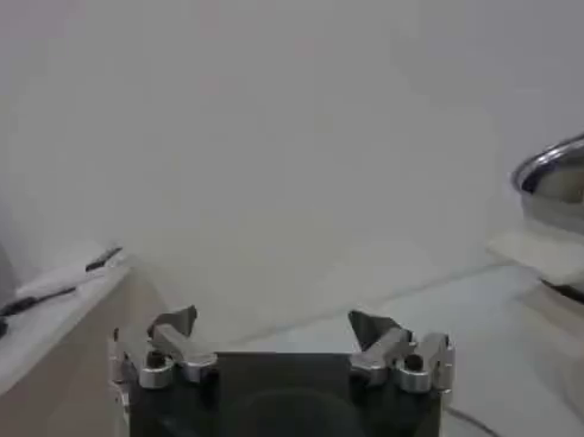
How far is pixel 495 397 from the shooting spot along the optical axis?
0.421 metres

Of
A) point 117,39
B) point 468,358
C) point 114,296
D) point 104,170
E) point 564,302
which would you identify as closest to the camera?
point 564,302

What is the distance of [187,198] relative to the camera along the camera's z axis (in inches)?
24.95

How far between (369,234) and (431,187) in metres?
0.119

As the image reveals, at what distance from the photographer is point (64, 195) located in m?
0.629

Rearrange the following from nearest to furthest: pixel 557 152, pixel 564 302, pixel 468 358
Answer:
pixel 564 302 → pixel 557 152 → pixel 468 358

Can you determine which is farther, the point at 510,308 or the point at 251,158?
the point at 251,158

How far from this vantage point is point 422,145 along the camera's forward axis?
2.009 feet

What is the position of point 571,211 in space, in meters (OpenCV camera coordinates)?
(0.180, -0.004, 0.272)

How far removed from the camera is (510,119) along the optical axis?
0.600 metres

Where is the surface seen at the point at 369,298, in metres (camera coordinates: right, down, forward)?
(0.128, 0.135, 0.676)

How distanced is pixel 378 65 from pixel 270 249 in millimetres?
327

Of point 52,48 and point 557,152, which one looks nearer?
point 557,152

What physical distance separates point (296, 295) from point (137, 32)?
489 mm

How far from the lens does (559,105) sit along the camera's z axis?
1.950 ft

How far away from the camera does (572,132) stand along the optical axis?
605 mm

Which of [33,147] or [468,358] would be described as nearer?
[468,358]

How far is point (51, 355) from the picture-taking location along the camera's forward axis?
0.698 m

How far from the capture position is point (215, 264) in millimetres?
662

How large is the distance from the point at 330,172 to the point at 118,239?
0.374 m

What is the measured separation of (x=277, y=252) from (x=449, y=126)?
0.325m

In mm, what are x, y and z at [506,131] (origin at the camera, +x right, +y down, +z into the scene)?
(312, -128, 605)

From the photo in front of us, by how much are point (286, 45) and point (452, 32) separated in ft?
0.762
